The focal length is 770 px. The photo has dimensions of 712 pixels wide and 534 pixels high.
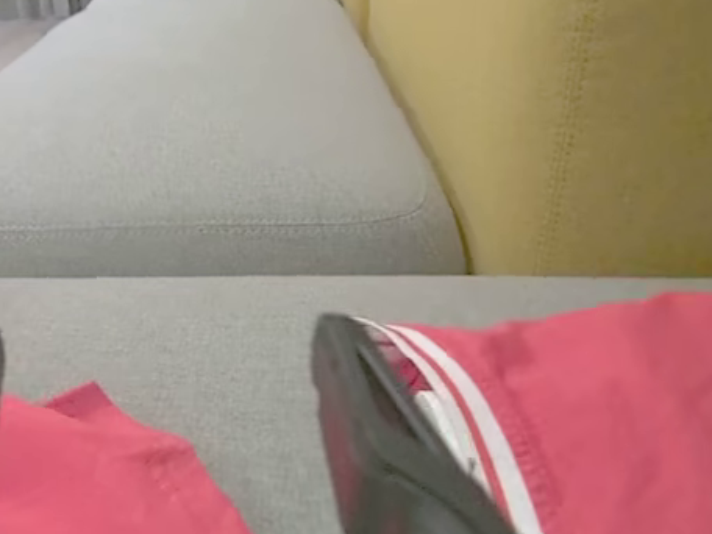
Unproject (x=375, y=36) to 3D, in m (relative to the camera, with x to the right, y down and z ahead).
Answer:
(0.027, -0.379, 1.322)

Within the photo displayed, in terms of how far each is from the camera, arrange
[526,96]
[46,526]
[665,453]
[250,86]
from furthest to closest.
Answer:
[250,86] → [526,96] → [665,453] → [46,526]

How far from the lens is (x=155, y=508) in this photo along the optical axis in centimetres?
23.2

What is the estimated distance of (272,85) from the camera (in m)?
0.863

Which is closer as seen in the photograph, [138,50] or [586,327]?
[586,327]

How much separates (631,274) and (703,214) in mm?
56

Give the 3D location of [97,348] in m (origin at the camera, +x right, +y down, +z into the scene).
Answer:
(-0.122, 0.039, 0.353)

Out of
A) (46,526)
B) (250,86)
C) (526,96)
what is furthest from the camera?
(250,86)

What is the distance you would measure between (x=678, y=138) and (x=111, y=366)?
38.5 cm

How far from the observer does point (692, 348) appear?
30.7cm

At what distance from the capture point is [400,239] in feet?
2.096

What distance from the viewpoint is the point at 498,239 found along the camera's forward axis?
0.635 m

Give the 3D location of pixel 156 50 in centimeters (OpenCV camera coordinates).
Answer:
(-25.8, -28.8, 99.1)

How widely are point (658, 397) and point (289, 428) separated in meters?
0.125

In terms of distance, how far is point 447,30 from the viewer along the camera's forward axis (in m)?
0.793

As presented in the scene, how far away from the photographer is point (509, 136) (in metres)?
0.606

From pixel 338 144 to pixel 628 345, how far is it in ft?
1.454

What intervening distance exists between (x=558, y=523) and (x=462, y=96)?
1.691ft

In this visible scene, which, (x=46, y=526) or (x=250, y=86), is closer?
(x=46, y=526)

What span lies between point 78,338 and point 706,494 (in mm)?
260

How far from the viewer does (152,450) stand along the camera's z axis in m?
0.249

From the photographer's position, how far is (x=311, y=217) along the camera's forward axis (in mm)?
621

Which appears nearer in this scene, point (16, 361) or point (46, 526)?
point (46, 526)
